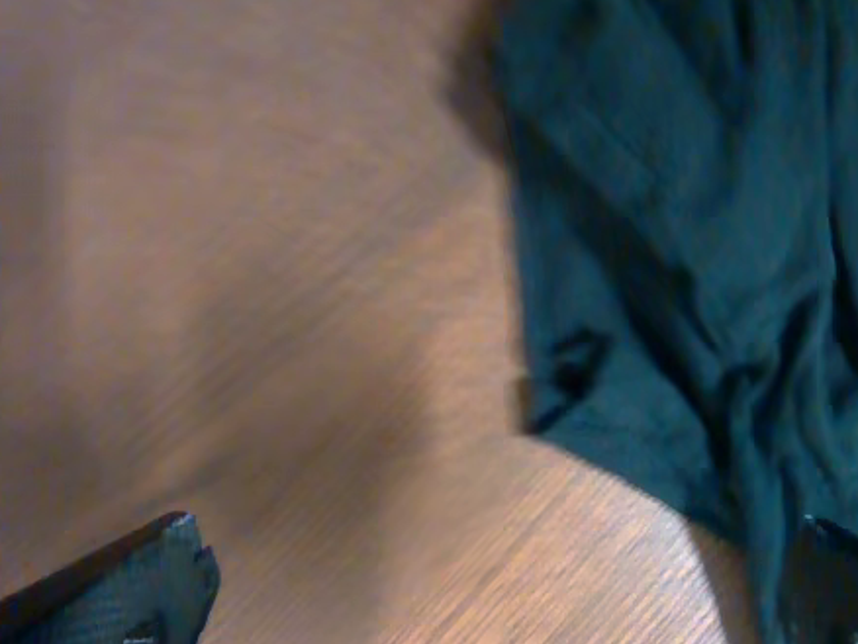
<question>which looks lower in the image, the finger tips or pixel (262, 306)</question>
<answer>the finger tips</answer>
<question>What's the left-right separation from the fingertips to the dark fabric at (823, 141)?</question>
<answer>right 0.091 m</answer>
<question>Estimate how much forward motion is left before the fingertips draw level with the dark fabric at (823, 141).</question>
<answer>approx. 0.111 m</answer>
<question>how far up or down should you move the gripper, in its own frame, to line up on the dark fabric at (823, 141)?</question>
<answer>up 0.042 m</answer>
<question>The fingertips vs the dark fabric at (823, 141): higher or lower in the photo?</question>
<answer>lower</answer>
